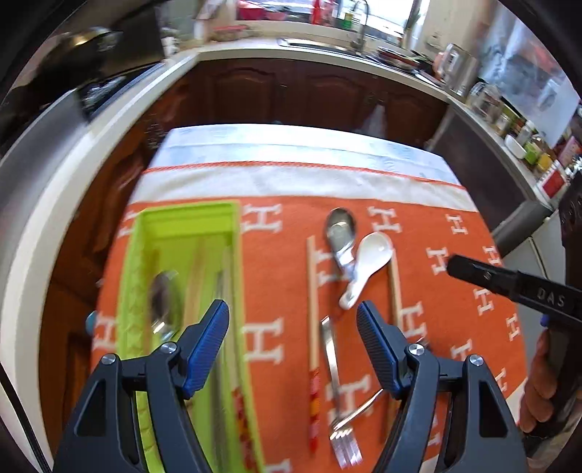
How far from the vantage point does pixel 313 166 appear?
342 mm

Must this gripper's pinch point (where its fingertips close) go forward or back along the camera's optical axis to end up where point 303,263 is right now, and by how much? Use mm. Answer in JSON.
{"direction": "forward", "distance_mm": 122}

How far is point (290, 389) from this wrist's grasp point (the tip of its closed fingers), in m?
0.112

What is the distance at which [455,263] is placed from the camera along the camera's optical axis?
0.462 ft

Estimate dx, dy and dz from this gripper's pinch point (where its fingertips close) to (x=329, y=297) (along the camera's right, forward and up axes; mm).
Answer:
(43, 105, -19)

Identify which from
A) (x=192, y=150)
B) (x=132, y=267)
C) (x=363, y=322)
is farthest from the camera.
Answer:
(x=192, y=150)

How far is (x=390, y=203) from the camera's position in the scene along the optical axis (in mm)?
324

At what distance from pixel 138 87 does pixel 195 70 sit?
37.8cm

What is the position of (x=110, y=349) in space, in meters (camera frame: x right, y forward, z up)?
(-0.195, 0.166, -0.111)

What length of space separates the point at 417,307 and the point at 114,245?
397mm

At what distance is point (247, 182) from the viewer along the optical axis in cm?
30.7

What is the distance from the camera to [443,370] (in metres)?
0.062

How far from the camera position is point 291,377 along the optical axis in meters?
0.188

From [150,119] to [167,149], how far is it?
14.6 cm

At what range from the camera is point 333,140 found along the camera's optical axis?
402mm

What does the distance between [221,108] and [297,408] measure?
94.7 cm

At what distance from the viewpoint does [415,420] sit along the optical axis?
0.138ft

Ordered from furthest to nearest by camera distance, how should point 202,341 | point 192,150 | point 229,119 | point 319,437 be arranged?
1. point 229,119
2. point 192,150
3. point 319,437
4. point 202,341

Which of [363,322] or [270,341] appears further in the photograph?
[270,341]

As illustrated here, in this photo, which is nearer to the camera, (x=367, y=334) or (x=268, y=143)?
(x=367, y=334)

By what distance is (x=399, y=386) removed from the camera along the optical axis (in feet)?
0.201

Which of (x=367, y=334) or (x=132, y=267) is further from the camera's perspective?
(x=132, y=267)

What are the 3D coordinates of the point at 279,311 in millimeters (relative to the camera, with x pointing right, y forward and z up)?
(-10, 221, -65)

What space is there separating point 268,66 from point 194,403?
3.007 feet

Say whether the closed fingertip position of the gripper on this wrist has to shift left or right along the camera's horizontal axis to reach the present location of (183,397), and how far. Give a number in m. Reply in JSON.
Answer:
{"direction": "left", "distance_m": 0.038}

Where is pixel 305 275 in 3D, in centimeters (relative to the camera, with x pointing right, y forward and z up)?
(1.7, 24.5, -3.2)

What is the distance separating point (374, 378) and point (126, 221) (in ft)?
1.188
